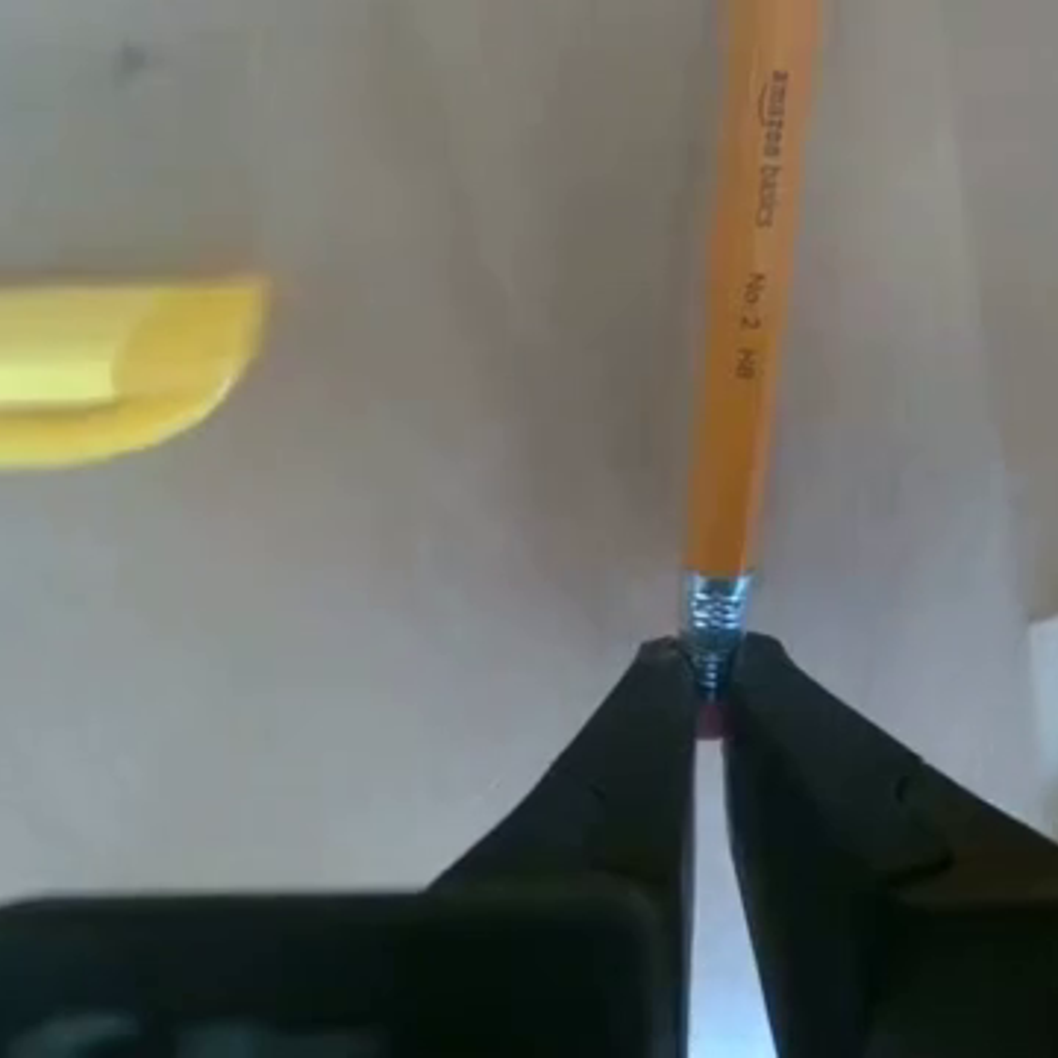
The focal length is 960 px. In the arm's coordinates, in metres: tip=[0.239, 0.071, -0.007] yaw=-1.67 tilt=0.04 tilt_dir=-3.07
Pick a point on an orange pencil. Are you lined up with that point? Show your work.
Orange pencil: pixel (745, 280)
Where the gripper would land: (693, 663)
Offset right in the picture: about 0.004 m
Offset up in the picture: about 0.046 m
Picture right, in the arm's axes = (cos(yaw), sin(yaw)) = (cos(-1.67), sin(-1.67)) = (-0.099, -0.995)
Picture up, in the arm's axes = (-sin(yaw), cos(yaw)) = (0.995, -0.099)
Move = offset right * picture right + offset up * picture up = 0.004 * (-0.099, -0.995) + 0.046 * (0.995, -0.099) = (0.045, -0.009) m
New position = tip + move = (0.239, 0.071) + (0.045, -0.009) = (0.284, 0.062) m
Distance to move = sqrt(0.045^2 + (-0.009)^2) = 0.046 m
Lined up (within 0.02 m)? 0.046 >= 0.02, so no
